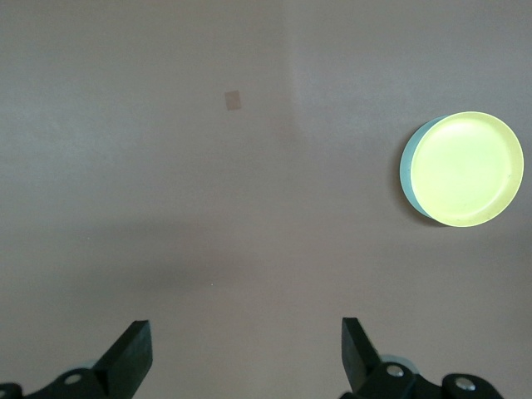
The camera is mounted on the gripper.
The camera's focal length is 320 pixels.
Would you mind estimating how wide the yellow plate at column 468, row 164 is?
approx. 182 mm
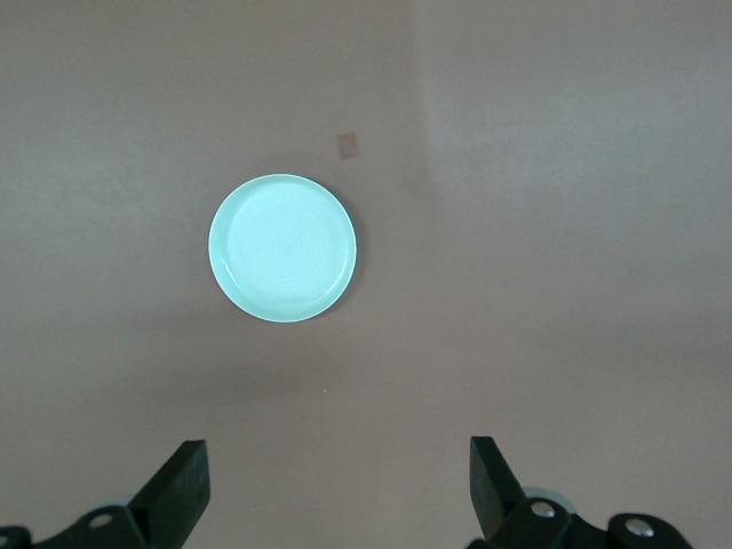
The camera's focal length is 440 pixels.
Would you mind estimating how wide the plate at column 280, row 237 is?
approx. 186 mm
